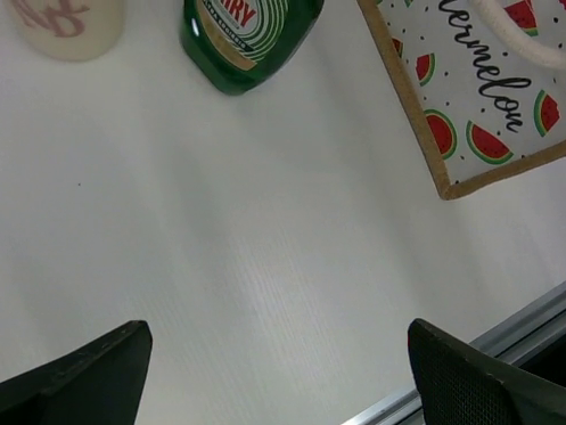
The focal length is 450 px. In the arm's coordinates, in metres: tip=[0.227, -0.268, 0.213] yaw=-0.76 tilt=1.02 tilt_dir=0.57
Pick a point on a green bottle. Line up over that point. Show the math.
Green bottle: at (239, 40)
Going straight down, the gripper lands at: (184, 325)
Gap right in the picture: about 0.021 m
Gap up in the picture: about 0.185 m
Picture right, in the arm's axes = (cos(yaw), sin(yaw)) = (cos(-0.76), sin(-0.76)) = (0.725, -0.689)
Picture up, in the arm's axes = (-sin(yaw), cos(yaw)) = (0.689, 0.725)
Move = gap right * picture right + gap up * picture up = 0.021 * (0.725, -0.689) + 0.185 * (0.689, 0.725) = (0.143, 0.120) m
Target = tip + move = (0.227, -0.268) + (0.143, 0.120) = (0.370, -0.148) m
Distance to move = sqrt(0.143^2 + 0.120^2) = 0.187 m
Lined up to begin with (within 0.02 m)? 0.187 >= 0.02, so no
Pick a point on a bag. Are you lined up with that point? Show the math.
Bag: at (498, 101)
Going straight down, the gripper lands at: (184, 325)
Gap right in the picture: about 0.224 m
Gap up in the picture: about 0.171 m
Picture right, in the arm's axes = (cos(yaw), sin(yaw)) = (cos(-0.76), sin(-0.76)) = (0.725, -0.689)
Picture up, in the arm's axes = (-sin(yaw), cos(yaw)) = (0.689, 0.725)
Move = gap right * picture right + gap up * picture up = 0.224 * (0.725, -0.689) + 0.171 * (0.689, 0.725) = (0.280, -0.030) m
Target = tip + move = (0.227, -0.268) + (0.280, -0.030) = (0.507, -0.298) m
Distance to move = sqrt(0.280^2 + (-0.030)^2) = 0.282 m
Lined up (within 0.02 m)? 0.282 >= 0.02, so no
